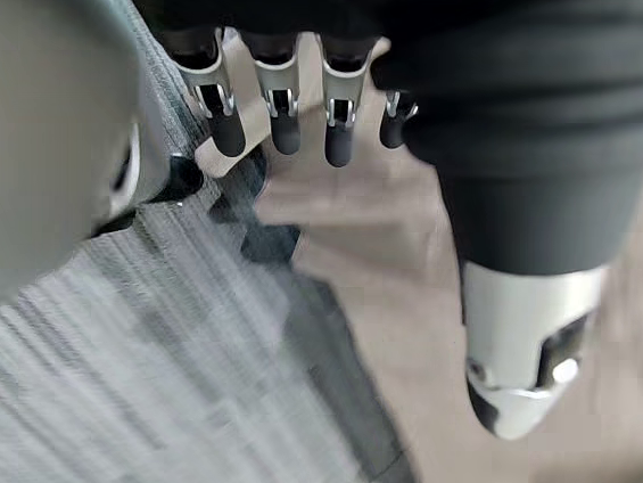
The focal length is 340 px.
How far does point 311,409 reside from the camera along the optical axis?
35.85 inches

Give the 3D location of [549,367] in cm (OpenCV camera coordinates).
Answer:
(5.6, 3.1, 8.3)

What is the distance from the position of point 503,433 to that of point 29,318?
0.815 m

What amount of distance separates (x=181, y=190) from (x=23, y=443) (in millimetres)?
620

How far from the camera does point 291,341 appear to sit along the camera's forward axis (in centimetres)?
84.7

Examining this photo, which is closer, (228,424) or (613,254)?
(613,254)

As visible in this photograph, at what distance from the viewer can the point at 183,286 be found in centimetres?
72.2

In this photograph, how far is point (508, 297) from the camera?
78 millimetres

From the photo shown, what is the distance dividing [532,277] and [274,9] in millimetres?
75

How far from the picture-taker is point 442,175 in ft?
0.242

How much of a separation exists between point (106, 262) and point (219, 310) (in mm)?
239

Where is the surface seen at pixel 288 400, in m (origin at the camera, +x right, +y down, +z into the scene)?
(-0.087, 0.416, 0.879)

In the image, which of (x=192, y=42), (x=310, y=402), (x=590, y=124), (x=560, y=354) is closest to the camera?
(x=590, y=124)

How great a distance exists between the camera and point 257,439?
866 millimetres

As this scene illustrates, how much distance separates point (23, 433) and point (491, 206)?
0.971 m

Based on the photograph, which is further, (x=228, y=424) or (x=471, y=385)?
(x=228, y=424)

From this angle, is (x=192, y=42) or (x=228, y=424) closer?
(x=192, y=42)

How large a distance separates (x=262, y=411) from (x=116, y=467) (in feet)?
1.115

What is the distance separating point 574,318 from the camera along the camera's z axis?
77 mm

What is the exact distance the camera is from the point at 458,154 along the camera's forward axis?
0.212 ft

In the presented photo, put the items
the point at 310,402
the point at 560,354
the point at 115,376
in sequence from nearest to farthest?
the point at 560,354, the point at 115,376, the point at 310,402

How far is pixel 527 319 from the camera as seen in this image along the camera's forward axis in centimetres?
7.9

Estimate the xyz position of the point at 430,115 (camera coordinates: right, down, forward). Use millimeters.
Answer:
(20, -23, 66)
